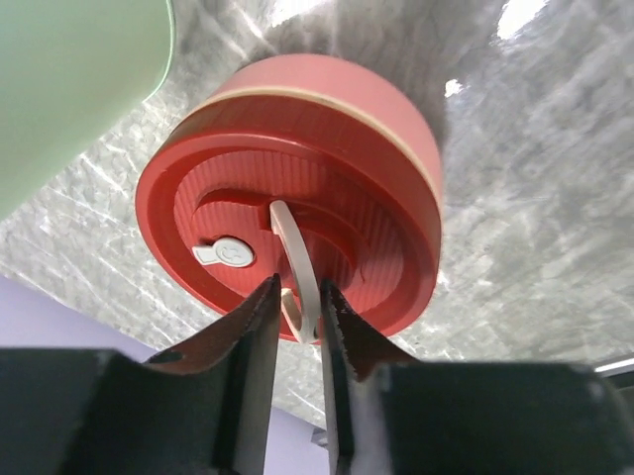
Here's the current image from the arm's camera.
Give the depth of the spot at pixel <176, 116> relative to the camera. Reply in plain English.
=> Depth: 19.0 centimetres.
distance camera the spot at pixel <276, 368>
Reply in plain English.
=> That's 37.3 centimetres.
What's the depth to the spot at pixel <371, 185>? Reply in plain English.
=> Roughly 11.0 centimetres from the viewpoint.
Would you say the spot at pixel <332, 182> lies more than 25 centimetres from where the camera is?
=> no
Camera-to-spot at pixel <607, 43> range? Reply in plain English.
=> Looks like 12.6 centimetres.
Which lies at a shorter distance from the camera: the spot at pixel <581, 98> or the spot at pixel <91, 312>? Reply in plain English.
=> The spot at pixel <581, 98> is closer to the camera.
